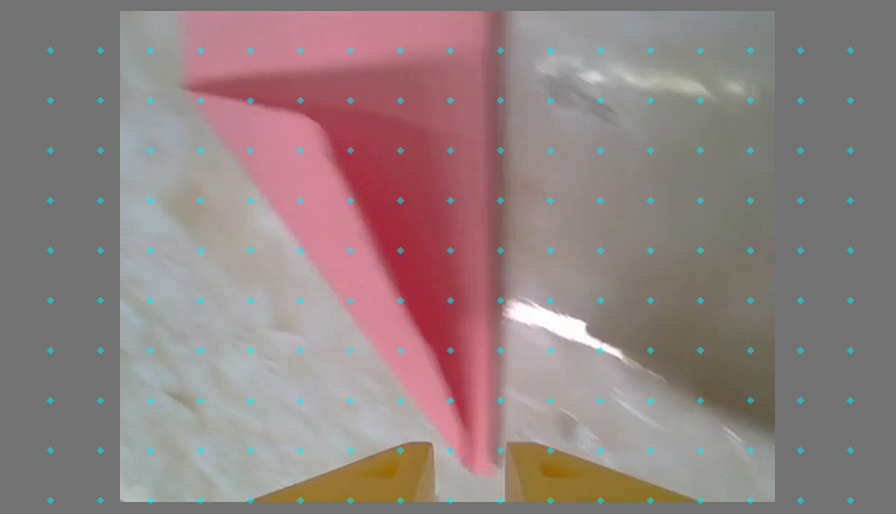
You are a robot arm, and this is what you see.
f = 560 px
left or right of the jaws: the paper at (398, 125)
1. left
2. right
1
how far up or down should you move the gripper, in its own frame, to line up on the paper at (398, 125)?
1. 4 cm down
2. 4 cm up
2
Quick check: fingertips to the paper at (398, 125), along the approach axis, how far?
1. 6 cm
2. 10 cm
1
